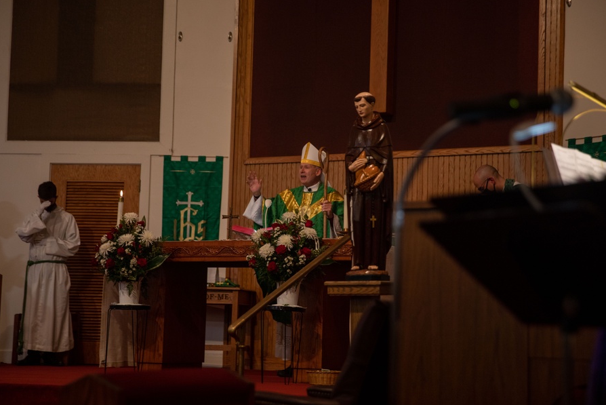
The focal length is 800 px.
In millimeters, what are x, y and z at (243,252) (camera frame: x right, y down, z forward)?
(-484, 399, 6461)

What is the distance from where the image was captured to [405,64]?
849cm

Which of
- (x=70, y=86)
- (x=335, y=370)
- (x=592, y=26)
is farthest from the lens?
(x=70, y=86)

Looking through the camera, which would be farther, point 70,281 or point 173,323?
point 70,281

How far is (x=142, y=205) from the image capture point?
8.95m

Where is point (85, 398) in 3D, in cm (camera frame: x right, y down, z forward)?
(-64, 58, 238)

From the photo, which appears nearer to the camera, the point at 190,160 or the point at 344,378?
the point at 344,378

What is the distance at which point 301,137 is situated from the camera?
887 centimetres

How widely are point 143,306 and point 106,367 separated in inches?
31.1

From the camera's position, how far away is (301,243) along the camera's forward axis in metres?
6.25

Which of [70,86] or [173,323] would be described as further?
[70,86]

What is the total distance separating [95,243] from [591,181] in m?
7.84

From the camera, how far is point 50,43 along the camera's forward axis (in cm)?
927

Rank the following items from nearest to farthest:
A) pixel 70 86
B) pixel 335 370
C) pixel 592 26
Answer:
pixel 335 370 < pixel 592 26 < pixel 70 86

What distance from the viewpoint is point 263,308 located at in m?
5.29

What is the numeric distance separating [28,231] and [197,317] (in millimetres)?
2125

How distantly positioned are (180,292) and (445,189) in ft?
9.83

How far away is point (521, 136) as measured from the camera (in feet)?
5.23

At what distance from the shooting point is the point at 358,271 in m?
5.12

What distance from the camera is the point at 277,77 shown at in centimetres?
900

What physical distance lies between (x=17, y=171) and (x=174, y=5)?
2608 millimetres

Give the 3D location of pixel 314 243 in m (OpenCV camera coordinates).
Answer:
(0.09, 0.33, 6.35)

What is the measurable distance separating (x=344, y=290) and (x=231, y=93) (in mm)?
4492
